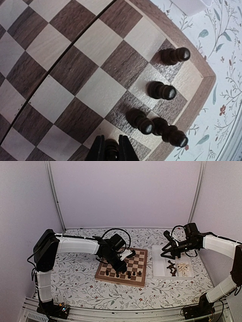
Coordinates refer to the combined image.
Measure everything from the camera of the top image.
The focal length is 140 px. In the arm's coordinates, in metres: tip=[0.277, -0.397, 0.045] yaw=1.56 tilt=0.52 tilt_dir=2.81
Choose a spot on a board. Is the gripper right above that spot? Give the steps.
Board: at (84, 45)
Spot straight below the gripper: (108, 133)
Gap right in the picture ≈ -0.020 m
Gap up in the picture ≈ 0.073 m
Picture right, in the arm's axes = (cos(yaw), sin(yaw)) = (cos(1.56), sin(1.56)) = (0.011, 1.000)
Picture up, in the arm's axes = (-sin(yaw), cos(yaw)) = (-1.000, 0.011)
Move = gap right × picture right + gap up × picture up = -0.020 × (0.011, 1.000) + 0.073 × (-1.000, 0.011) = (-0.073, -0.019) m
New position = tip + move = (0.277, -0.397) + (-0.073, -0.019) = (0.204, -0.416) m
Distance to move = √((-0.073)² + (-0.019)²) = 0.075 m
Lined up (within 0.02 m)? 0.075 ≥ 0.02, so no
